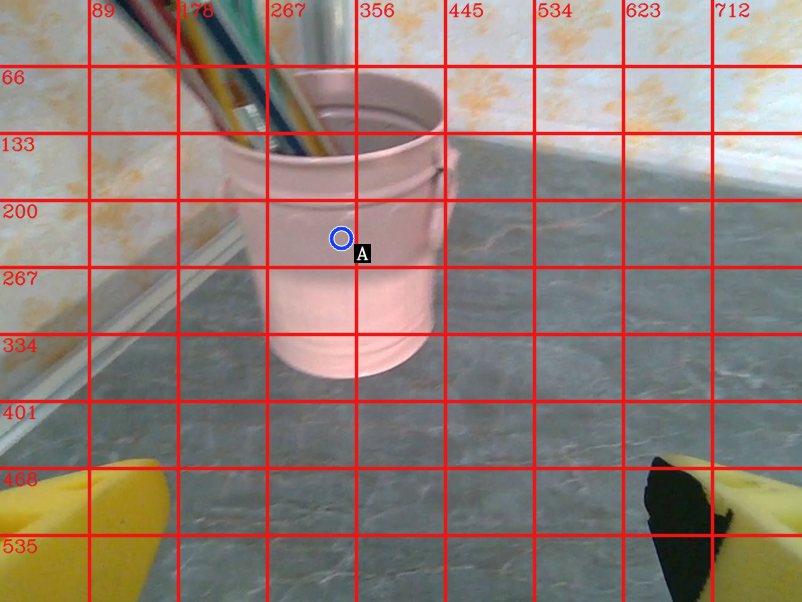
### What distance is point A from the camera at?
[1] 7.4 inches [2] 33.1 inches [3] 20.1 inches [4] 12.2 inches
[1] 7.4 inches

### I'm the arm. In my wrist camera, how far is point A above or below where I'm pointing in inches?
up 0.5 inches

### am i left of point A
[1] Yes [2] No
[2] No

